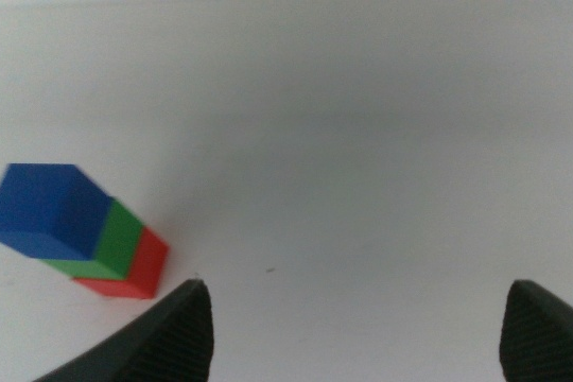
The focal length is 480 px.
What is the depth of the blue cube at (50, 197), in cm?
33.2
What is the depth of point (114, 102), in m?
0.541
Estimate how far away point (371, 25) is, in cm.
56.4
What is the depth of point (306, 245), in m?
0.434
